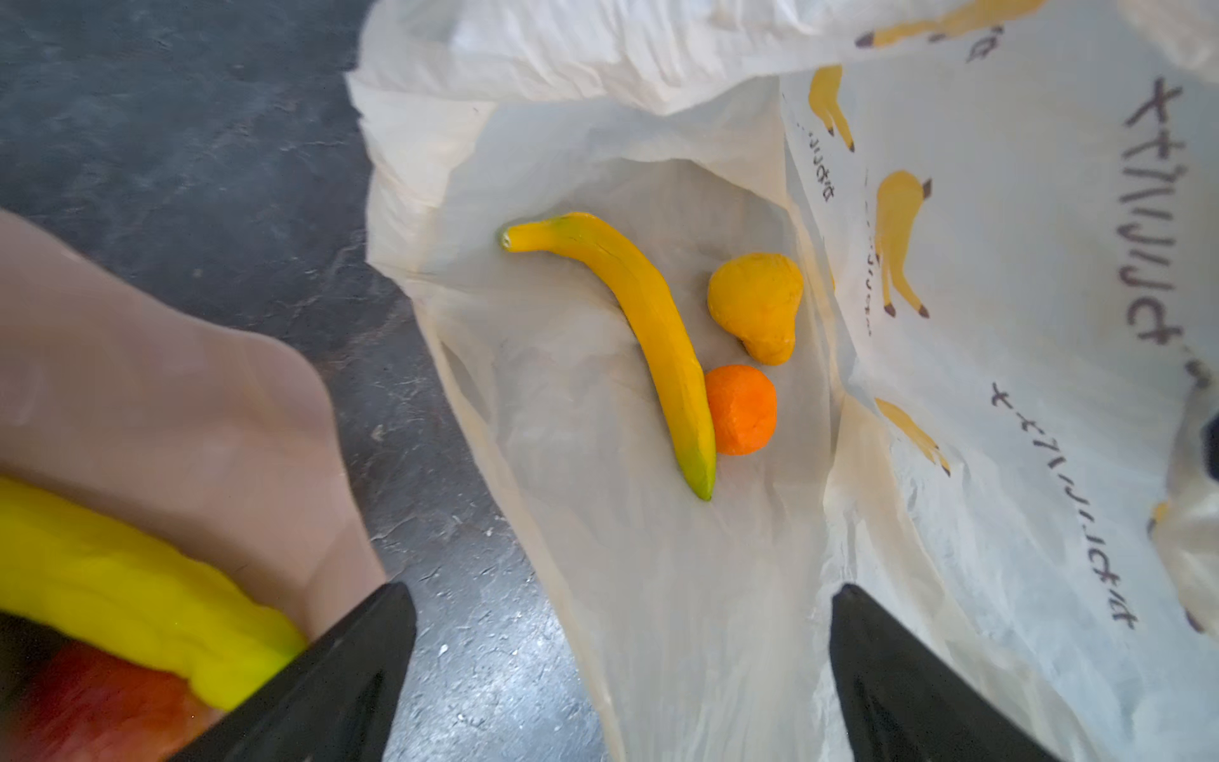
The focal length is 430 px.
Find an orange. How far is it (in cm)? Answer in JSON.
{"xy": [743, 398], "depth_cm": 28.0}
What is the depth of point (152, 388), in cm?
16.8
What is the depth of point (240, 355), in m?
0.155
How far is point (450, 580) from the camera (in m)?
0.231
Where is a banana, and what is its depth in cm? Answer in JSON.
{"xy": [578, 236], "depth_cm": 25.8}
